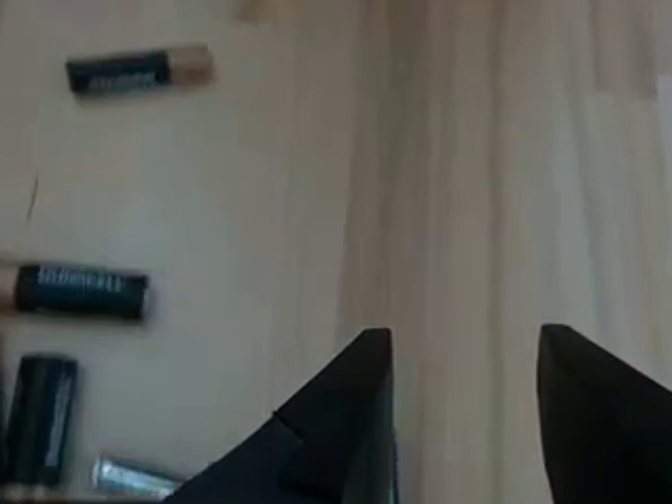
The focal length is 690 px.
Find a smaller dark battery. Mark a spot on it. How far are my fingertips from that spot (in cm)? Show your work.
Where the fingertips would meet: at (448, 354), depth: about 10.9 cm
Smaller dark battery: at (49, 371), depth: about 17.4 cm
Ahead = object depth - fingertip depth = 17.4 - 10.9 = 6.5 cm
Right of the fingertips: about -9.5 cm
Down from the fingertips: about 1.6 cm
Total distance = sqrt(ahead^2 + right^2 + down^2) = sqrt(6.5^2 + (-9.5)^2 + 1.6^2) = 11.6 cm
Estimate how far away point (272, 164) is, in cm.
21.8
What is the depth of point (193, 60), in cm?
21.5
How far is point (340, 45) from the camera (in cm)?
23.9
